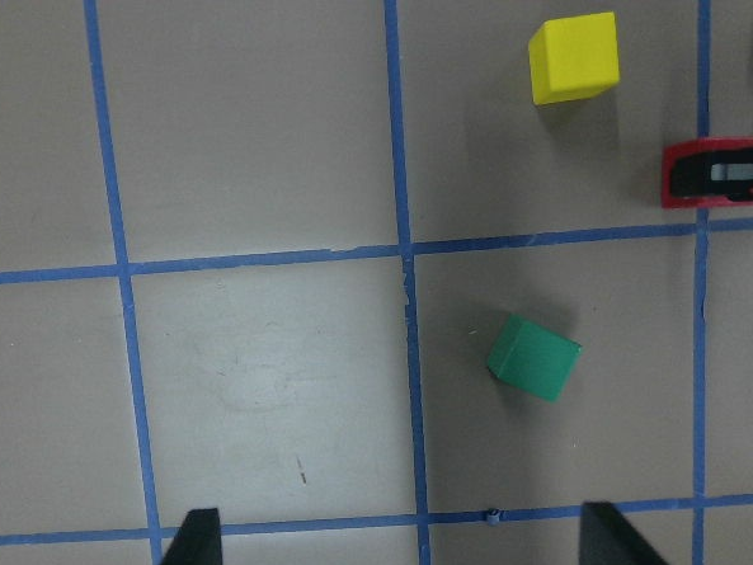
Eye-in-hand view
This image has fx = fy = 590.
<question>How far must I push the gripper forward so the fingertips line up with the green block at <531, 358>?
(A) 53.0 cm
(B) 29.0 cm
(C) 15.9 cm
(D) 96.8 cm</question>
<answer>(B) 29.0 cm</answer>
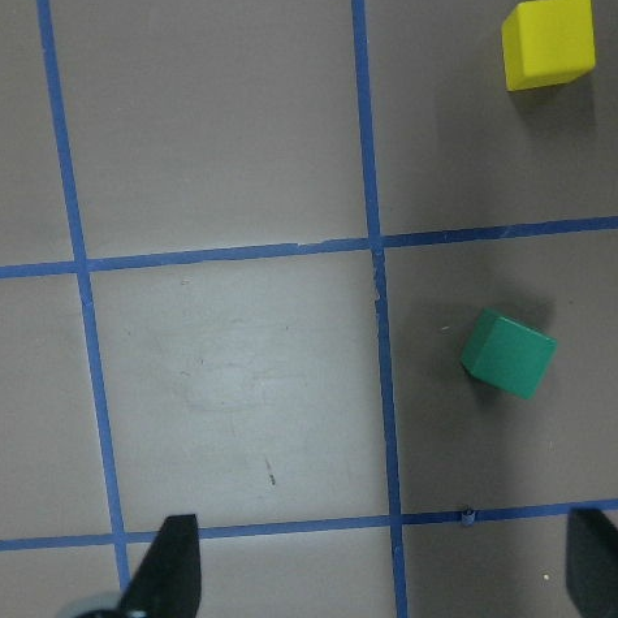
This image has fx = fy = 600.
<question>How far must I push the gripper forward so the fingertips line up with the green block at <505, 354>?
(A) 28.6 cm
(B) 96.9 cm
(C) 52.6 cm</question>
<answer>(A) 28.6 cm</answer>
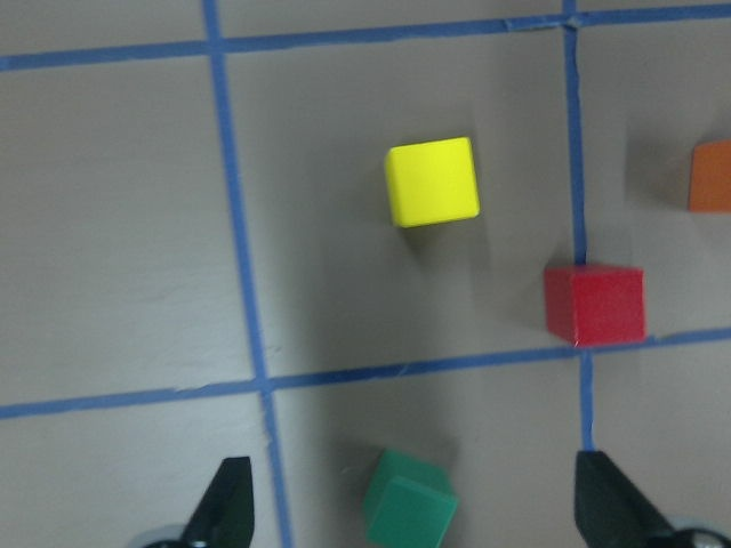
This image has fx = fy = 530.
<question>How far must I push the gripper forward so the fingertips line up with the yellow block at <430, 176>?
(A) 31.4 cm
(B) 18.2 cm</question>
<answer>(B) 18.2 cm</answer>
